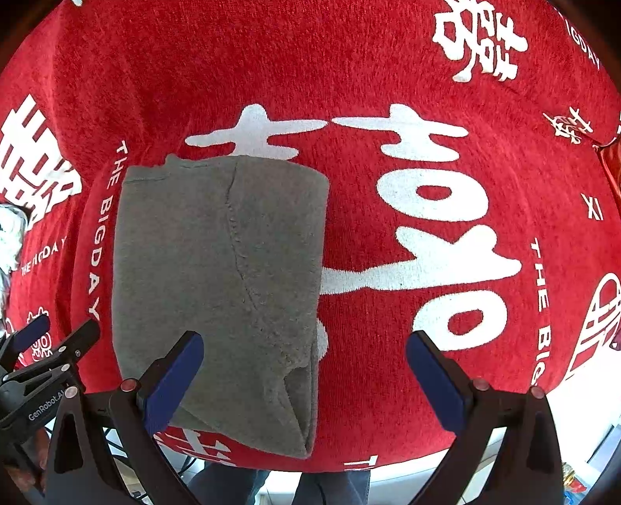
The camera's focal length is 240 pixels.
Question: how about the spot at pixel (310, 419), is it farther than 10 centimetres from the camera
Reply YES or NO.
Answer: YES

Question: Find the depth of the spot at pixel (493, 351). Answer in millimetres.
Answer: ~195 millimetres

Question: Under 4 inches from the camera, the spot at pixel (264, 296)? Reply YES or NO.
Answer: NO

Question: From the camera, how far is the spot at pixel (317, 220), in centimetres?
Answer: ~20.3 centimetres

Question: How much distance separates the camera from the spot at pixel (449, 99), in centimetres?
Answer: ~27.0 centimetres

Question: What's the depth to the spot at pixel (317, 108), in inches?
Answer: ~10.8 inches

